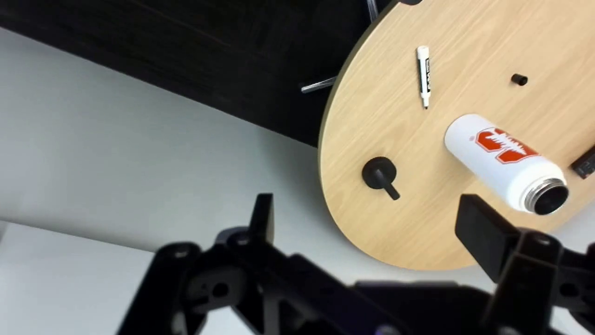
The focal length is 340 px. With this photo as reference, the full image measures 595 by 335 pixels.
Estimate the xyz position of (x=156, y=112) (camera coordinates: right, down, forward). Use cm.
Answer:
(-42.8, -16.8, 101.6)

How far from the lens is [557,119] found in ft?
2.359

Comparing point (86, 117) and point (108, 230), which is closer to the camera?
point (108, 230)

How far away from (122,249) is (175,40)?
84.7 cm

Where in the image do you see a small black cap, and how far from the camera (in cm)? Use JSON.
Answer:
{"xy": [518, 79], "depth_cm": 63.7}

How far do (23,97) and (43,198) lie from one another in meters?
0.355

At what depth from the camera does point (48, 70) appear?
3.055ft

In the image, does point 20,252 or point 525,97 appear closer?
point 20,252

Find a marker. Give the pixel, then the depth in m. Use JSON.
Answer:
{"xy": [424, 77], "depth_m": 0.606}

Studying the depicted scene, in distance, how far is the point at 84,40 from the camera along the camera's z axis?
1100mm

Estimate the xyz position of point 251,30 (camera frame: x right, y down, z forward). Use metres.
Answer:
(-0.171, -0.484, 1.189)

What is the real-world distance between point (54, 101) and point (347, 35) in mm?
944

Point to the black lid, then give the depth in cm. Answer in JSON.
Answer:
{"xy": [379, 173], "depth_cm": 66.0}

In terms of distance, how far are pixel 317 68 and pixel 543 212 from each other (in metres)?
0.952

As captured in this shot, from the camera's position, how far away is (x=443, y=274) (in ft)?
3.123

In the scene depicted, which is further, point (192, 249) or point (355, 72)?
point (355, 72)

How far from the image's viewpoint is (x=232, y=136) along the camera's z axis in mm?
1127

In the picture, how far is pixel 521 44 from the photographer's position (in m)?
0.616

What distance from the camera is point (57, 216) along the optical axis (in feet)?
1.828

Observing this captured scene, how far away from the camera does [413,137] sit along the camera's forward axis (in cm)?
68.4
